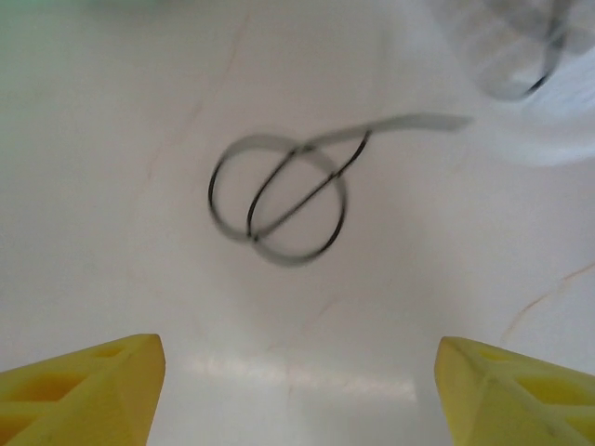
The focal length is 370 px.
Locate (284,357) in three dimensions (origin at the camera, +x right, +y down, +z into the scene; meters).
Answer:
(-0.008, 0.096, 0.261)

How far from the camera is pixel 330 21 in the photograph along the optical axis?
0.234 metres

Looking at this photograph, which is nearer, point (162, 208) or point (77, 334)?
point (162, 208)

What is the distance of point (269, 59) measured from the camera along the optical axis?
0.805ft

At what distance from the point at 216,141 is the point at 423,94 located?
0.464ft

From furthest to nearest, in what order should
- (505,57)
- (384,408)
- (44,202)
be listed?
(44,202), (384,408), (505,57)

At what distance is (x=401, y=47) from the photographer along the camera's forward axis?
0.226 metres

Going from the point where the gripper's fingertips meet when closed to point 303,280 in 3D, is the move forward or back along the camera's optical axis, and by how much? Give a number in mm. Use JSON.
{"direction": "forward", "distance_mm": 159}

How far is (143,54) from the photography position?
266mm

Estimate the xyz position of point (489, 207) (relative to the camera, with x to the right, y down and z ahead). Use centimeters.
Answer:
(11.9, -0.9, 22.2)

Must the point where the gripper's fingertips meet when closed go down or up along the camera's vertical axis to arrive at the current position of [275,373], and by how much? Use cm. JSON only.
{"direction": "down", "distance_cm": 7.6}

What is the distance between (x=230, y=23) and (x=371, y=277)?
0.198 m

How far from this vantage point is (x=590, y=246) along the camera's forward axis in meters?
0.212

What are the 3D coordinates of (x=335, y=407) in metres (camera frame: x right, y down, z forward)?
(0.028, 0.130, 0.256)

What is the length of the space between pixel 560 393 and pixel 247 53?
0.247 metres

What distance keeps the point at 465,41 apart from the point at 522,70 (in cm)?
3.7

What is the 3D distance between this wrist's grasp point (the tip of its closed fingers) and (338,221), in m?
0.156

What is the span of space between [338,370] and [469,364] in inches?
7.42

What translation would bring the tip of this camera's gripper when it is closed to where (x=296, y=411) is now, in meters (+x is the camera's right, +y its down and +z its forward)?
(-0.001, 0.102, 0.169)

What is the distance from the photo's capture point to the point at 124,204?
0.280 metres

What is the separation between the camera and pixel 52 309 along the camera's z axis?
30.5cm

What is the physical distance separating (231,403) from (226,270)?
102 mm

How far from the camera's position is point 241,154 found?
0.255 meters

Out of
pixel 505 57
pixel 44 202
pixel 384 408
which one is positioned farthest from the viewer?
pixel 44 202

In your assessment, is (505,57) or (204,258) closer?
(505,57)

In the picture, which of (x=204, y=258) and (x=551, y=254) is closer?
(x=551, y=254)

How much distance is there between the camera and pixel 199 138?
262mm
